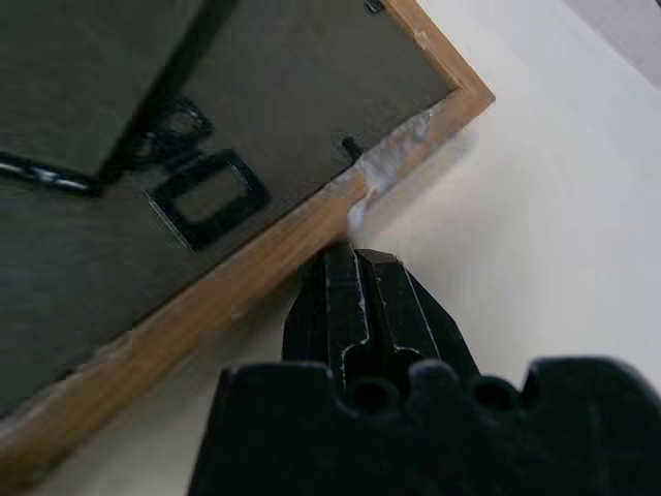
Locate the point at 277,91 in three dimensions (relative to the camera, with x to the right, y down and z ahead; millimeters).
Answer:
(-11, -36, 94)

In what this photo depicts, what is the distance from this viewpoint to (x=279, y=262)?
90 millimetres

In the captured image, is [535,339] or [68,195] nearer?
[68,195]

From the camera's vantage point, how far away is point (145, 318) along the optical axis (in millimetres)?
75

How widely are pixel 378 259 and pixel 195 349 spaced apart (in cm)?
5.1

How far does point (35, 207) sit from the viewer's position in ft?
0.24

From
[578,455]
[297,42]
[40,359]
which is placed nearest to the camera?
[578,455]

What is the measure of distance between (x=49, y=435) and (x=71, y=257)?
33 millimetres

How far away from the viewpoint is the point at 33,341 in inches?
2.80

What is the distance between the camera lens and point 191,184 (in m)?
0.09

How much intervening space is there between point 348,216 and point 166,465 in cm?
6.7

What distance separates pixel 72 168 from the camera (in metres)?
0.08

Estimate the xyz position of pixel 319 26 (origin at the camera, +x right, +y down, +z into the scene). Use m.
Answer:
(-0.001, -0.058, 0.106)

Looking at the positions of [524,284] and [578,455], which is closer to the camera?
[578,455]

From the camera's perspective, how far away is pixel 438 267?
0.344 ft

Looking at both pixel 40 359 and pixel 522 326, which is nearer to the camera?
pixel 40 359

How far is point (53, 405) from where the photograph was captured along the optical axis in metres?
0.07

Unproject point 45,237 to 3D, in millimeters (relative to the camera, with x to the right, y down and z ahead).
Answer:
(-51, -2, 73)

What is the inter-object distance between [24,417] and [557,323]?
0.423ft

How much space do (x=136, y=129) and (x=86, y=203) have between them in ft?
0.06

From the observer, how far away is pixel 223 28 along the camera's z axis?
94 mm

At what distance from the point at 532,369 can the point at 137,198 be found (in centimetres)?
7.7

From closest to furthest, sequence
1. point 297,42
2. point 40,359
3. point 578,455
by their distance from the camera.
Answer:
point 578,455, point 40,359, point 297,42
